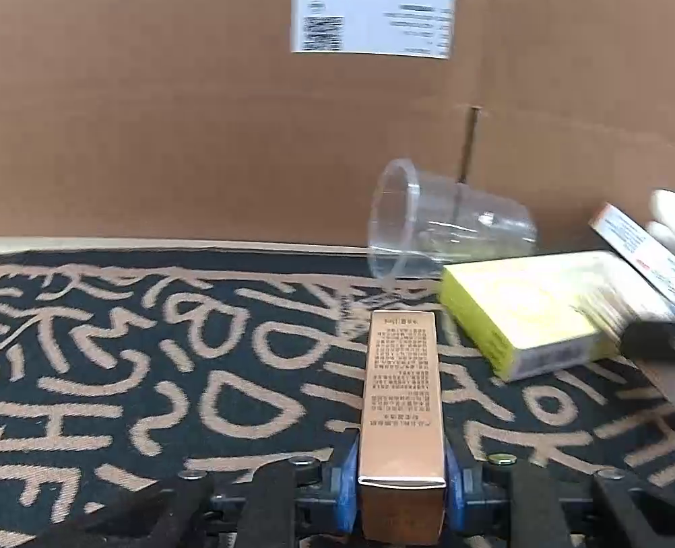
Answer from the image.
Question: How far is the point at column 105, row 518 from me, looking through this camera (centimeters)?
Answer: It's roughly 7.6 centimeters from the lens.

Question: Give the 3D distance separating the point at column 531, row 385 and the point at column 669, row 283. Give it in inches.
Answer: It comes to 3.9 inches.

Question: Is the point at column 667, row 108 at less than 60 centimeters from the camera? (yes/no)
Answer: yes

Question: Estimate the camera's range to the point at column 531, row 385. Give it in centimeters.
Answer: Close to 20.1 centimeters.

